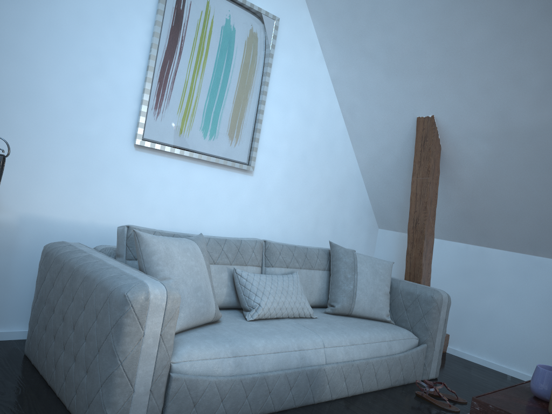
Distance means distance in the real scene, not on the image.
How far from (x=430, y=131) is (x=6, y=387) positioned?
3.14 meters

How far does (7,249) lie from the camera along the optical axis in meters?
2.62

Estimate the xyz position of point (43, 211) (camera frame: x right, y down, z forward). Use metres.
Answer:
(-1.32, 0.02, 2.72)

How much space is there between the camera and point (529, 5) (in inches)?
109

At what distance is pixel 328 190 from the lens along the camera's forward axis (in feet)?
14.0

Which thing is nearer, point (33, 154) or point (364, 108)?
point (33, 154)

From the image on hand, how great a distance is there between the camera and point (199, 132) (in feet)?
10.8

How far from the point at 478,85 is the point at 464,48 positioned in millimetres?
274

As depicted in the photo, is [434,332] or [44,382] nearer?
[44,382]

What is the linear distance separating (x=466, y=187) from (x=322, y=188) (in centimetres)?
118

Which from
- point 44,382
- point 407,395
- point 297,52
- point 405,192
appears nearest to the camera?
point 44,382

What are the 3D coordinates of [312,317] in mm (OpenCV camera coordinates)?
(224, 678, 2942)

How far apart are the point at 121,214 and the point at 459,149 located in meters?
2.50

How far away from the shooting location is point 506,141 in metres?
3.33

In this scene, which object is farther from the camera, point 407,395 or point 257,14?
point 257,14

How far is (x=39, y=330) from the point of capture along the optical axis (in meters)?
2.33

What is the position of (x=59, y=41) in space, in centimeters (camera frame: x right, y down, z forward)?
(-121, -93, 268)

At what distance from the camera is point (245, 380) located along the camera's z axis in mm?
2154

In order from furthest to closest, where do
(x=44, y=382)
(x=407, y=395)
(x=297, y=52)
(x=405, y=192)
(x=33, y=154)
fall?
1. (x=405, y=192)
2. (x=297, y=52)
3. (x=407, y=395)
4. (x=33, y=154)
5. (x=44, y=382)

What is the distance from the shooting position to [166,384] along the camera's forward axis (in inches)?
74.8

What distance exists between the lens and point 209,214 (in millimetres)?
3464

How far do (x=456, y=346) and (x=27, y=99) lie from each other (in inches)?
145

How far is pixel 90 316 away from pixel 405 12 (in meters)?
2.80
